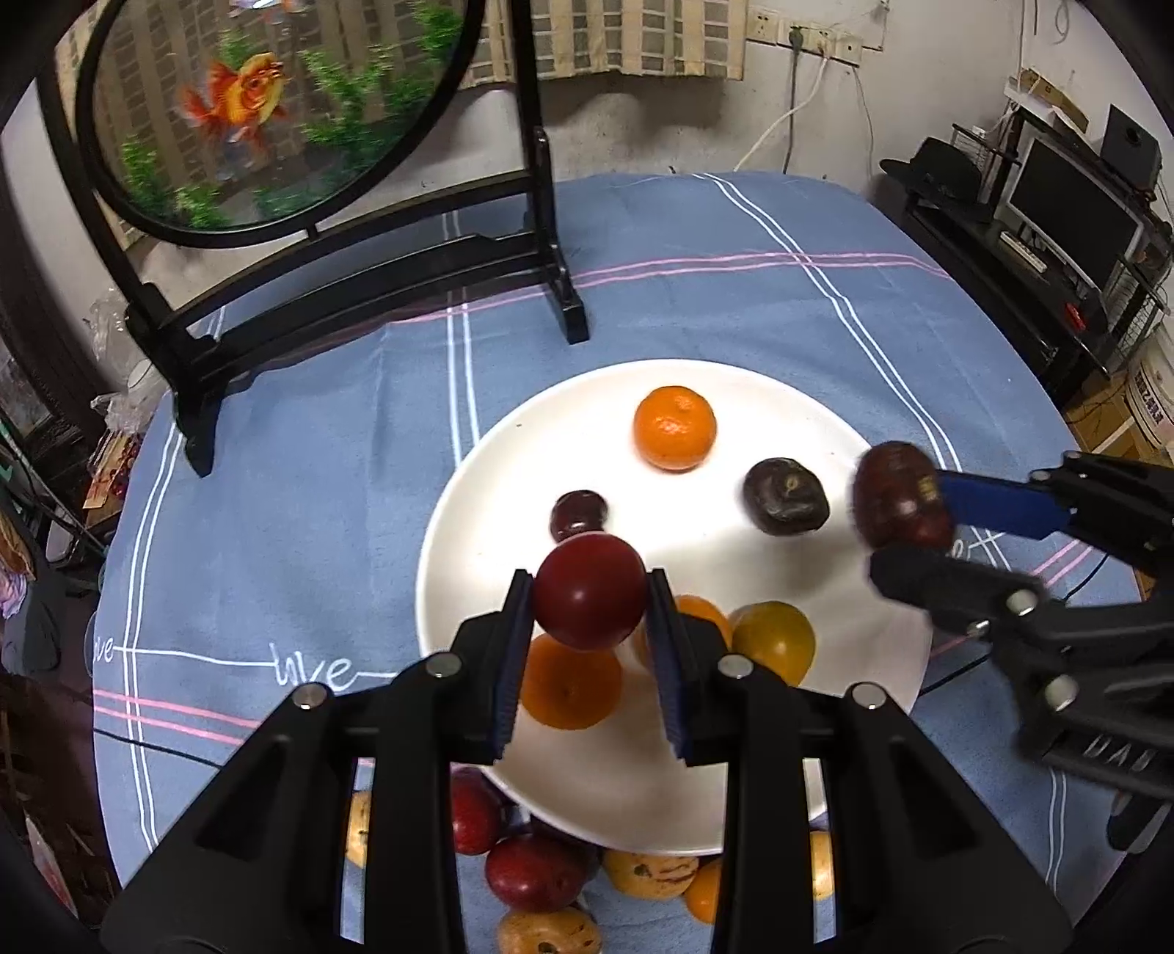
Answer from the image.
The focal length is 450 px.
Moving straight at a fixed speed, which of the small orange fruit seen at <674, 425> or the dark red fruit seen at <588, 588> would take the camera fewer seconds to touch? the dark red fruit
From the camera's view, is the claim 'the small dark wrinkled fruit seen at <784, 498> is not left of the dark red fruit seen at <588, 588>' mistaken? no
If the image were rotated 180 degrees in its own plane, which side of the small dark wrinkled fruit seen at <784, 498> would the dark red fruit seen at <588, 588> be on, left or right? right
